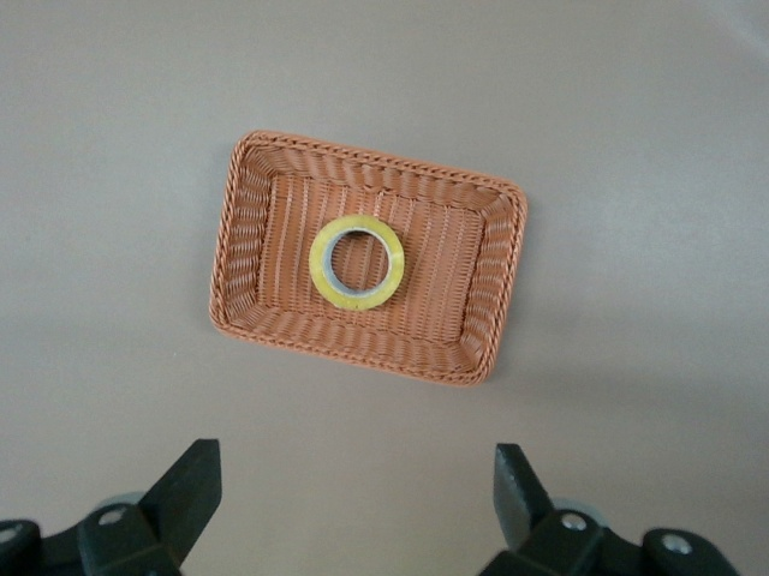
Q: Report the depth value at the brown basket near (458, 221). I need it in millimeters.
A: Looks like 584 millimeters.
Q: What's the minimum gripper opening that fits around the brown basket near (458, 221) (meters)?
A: Best guess: 0.242 meters.
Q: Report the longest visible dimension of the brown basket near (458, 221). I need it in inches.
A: My estimate is 13.5 inches.
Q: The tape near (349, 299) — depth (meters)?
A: 0.553 meters, roughly.
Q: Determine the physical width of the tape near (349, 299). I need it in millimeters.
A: I'd put it at 112 millimeters.
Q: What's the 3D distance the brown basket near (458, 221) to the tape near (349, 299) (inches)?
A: It's about 6.6 inches.
